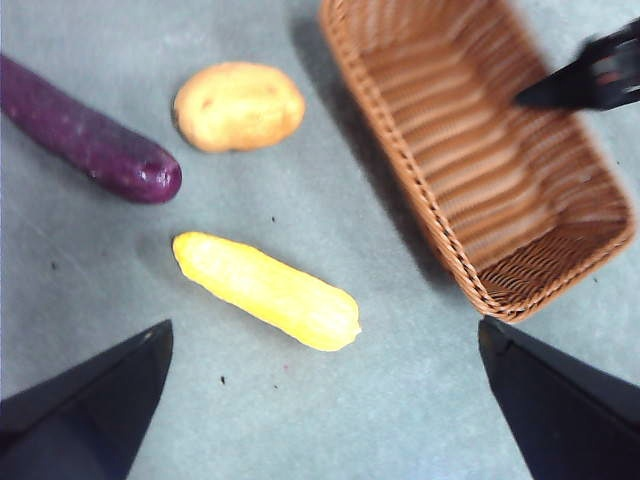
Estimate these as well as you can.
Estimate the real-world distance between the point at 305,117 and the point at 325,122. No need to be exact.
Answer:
Best guess: 2 centimetres.
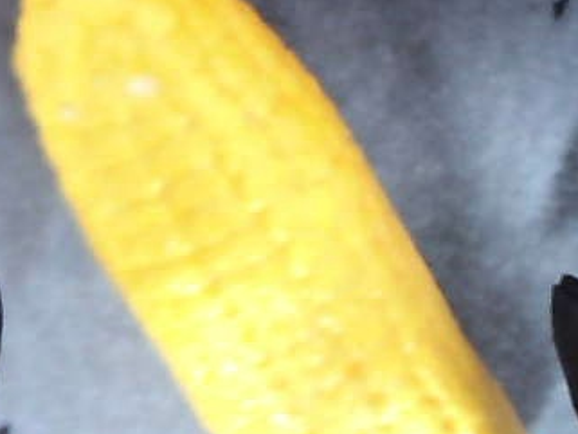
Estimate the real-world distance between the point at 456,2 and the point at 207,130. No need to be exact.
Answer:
Best guess: 5 centimetres.
